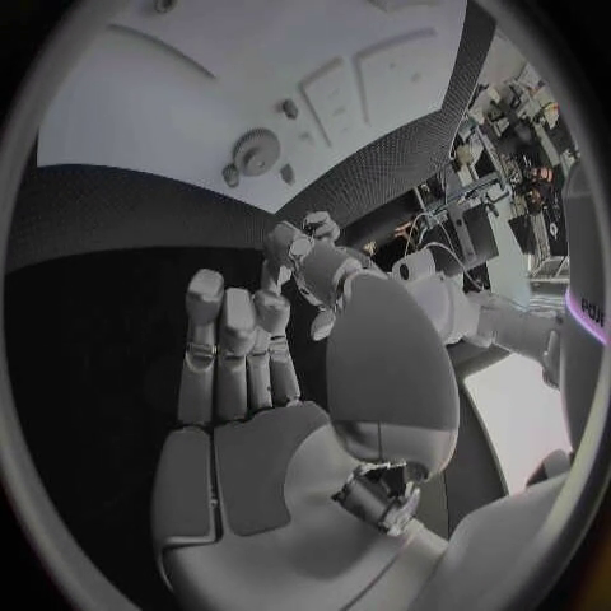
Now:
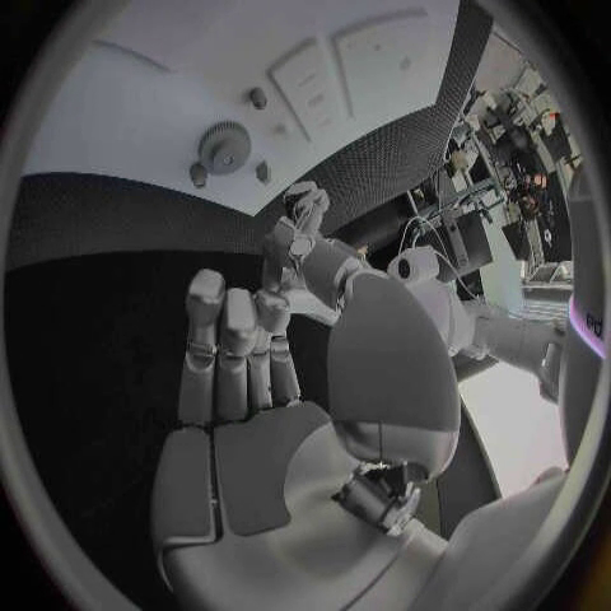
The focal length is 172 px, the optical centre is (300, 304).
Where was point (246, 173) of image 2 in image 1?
[273, 175]
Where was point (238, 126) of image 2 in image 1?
[270, 133]
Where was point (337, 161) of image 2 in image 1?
[352, 162]
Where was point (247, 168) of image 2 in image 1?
[275, 170]
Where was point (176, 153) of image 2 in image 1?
[212, 155]
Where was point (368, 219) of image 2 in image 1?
[376, 215]
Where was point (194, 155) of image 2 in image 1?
[228, 158]
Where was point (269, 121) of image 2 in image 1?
[297, 129]
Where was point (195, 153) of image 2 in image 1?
[229, 156]
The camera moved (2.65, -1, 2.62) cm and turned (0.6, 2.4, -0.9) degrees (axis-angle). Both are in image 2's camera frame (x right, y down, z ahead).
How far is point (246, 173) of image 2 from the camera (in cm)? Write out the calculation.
Same point in image 1: (273, 175)
Lens distortion: too large to triangulate
Depth ~ 21.5 cm
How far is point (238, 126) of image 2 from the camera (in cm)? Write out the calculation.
Same point in image 1: (270, 133)
Lens distortion: too large to triangulate
Depth ~ 13.9 cm
